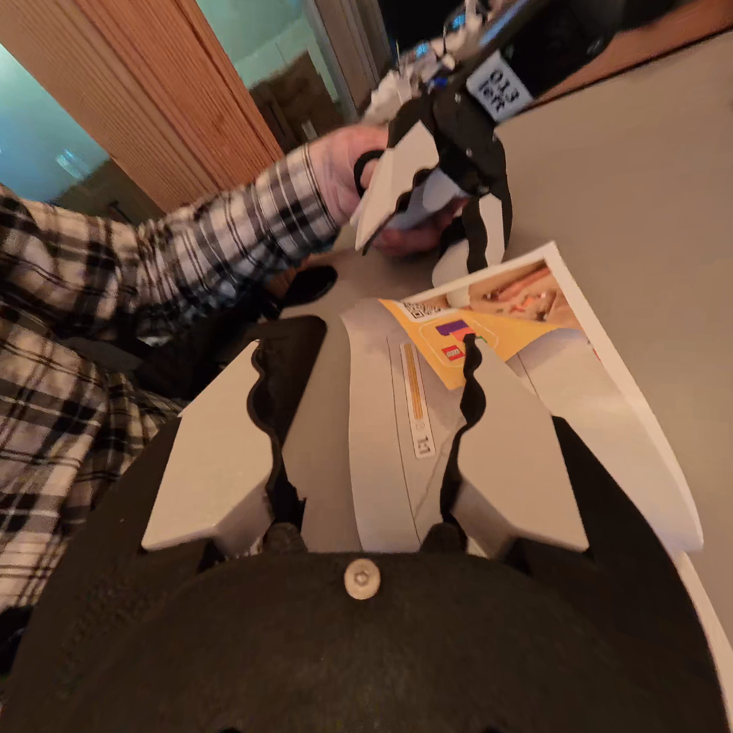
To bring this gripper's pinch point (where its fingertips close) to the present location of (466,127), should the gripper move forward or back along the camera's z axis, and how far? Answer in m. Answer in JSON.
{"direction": "forward", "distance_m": 0.062}

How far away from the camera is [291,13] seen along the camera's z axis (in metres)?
2.827

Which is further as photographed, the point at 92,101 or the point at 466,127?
the point at 92,101

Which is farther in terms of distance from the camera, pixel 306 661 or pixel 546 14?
pixel 546 14

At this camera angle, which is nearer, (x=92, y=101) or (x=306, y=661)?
(x=306, y=661)

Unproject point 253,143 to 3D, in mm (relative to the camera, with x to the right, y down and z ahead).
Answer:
(-184, -364, 501)

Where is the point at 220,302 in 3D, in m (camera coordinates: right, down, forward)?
(-0.180, -0.079, 0.379)

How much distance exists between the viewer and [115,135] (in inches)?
17.27

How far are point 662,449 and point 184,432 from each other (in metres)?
0.168

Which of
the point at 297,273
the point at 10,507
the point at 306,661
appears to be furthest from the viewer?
the point at 297,273

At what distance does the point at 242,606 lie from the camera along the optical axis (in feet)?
0.151

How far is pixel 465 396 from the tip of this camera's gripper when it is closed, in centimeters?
6.3

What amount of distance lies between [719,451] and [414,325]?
0.479ft

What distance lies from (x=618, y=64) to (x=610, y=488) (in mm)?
498

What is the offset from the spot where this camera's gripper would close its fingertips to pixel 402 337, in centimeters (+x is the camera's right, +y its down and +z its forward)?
(3.0, -1.0, 10.5)

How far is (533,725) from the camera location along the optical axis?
3.7 centimetres

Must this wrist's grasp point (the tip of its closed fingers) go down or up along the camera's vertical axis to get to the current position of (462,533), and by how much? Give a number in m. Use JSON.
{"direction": "down", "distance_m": 0.054}

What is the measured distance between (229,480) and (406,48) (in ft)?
3.542

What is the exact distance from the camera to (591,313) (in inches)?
6.29

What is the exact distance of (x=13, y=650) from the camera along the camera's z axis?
7.65 inches

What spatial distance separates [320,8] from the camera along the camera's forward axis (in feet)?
10.332

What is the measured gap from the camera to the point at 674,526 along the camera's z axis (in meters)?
0.118

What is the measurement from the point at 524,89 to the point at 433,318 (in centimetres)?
16.9

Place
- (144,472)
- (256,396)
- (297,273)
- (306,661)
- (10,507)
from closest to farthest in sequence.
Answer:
1. (306,661)
2. (144,472)
3. (256,396)
4. (10,507)
5. (297,273)

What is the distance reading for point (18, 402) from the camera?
22.3cm

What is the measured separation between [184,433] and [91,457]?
0.258m

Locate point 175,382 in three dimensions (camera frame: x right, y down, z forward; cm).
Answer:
(-36.9, 3.1, 59.3)
